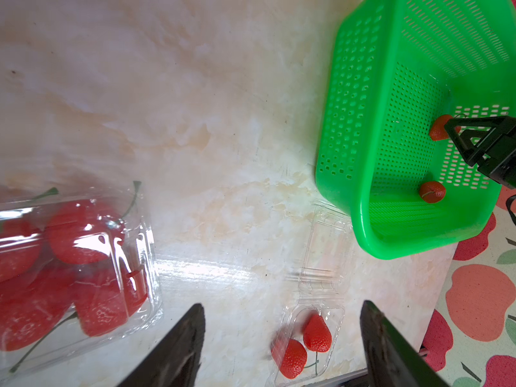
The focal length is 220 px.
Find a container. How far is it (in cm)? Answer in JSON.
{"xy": [67, 281], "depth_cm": 13.0}
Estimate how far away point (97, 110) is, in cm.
14.8
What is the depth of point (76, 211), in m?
0.127
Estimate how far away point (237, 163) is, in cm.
21.0
